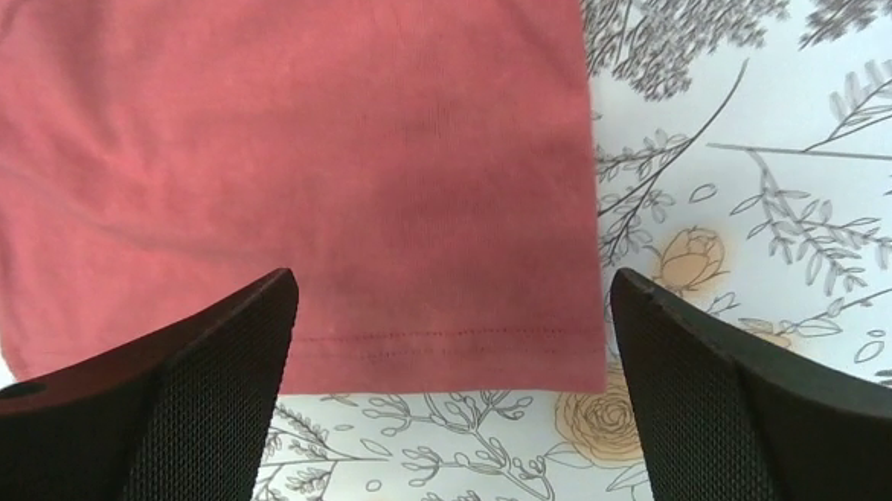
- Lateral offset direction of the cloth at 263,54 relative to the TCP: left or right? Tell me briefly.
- Hmm, left.
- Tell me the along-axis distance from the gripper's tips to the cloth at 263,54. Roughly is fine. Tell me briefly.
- 0.05 m from the fingertips.
